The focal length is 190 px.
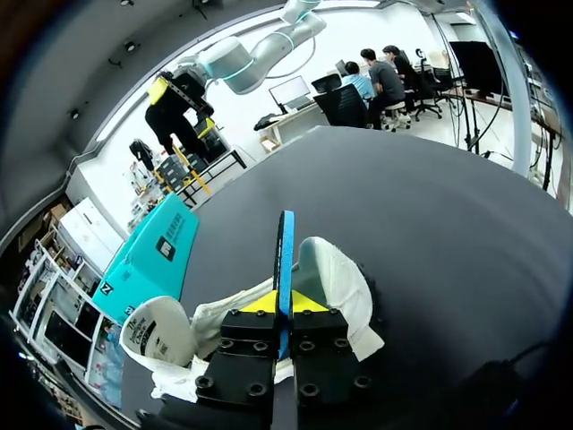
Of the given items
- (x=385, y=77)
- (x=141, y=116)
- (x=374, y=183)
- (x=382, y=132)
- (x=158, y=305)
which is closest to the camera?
(x=158, y=305)

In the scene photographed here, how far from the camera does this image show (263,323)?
73 millimetres

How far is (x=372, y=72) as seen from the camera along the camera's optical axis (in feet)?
5.67

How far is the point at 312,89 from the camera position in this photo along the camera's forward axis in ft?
8.62

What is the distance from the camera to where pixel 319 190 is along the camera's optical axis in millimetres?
396

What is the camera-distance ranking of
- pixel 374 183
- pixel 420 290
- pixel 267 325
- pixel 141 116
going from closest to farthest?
1. pixel 267 325
2. pixel 420 290
3. pixel 374 183
4. pixel 141 116

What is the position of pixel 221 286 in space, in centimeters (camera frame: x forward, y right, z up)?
(32.0, -11.7, -12.3)

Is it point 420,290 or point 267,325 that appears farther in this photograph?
point 420,290

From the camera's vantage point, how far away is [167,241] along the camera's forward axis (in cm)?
43.2

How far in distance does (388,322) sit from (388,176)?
0.853ft

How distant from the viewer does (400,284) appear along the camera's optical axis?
167mm

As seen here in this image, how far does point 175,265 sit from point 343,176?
17.79 inches

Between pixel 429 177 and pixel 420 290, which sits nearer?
pixel 420 290

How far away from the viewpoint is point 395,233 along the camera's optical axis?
0.22 m

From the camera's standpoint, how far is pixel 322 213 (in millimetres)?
331

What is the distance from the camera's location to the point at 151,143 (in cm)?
244.3

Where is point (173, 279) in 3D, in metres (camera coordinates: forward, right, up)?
(0.374, -0.263, -0.140)

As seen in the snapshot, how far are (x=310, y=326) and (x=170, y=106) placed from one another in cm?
35.6

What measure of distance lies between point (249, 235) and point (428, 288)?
347 mm

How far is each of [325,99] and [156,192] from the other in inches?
118.68

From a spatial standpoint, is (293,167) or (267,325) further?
(293,167)

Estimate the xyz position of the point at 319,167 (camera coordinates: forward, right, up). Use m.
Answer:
(0.482, 0.090, 0.136)

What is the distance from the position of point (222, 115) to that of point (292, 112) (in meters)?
1.13
